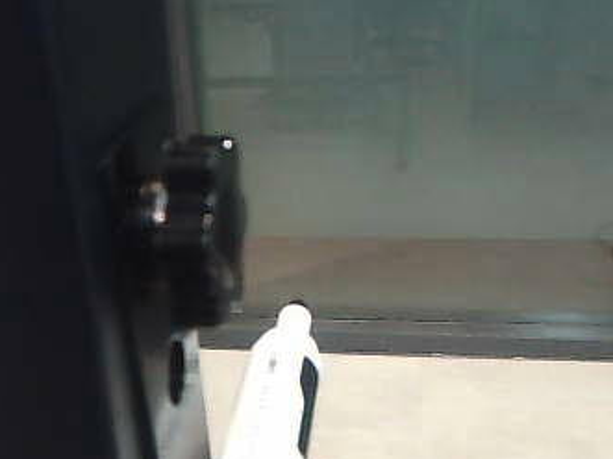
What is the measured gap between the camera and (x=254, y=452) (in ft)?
0.408

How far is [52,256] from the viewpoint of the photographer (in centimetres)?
8.5

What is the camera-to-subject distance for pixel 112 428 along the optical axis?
0.093 metres

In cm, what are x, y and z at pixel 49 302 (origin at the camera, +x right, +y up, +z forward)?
(-2.7, -0.8, 8.7)

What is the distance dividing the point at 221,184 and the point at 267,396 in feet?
0.191

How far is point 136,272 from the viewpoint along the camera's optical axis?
0.306ft

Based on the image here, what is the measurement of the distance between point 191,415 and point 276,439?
0.64 inches

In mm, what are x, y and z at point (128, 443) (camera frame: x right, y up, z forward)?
(-21, -25, 96)

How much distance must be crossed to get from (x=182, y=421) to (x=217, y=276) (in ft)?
0.096

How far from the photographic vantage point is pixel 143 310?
0.097 metres

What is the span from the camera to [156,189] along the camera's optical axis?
9.2 cm

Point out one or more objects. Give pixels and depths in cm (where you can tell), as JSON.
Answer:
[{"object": "shelf", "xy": [186, 217], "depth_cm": 9.1}, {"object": "glass wall", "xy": [462, 87]}]

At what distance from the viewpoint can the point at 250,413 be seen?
0.138 meters

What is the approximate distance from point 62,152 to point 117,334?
0.022m

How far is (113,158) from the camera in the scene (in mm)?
88
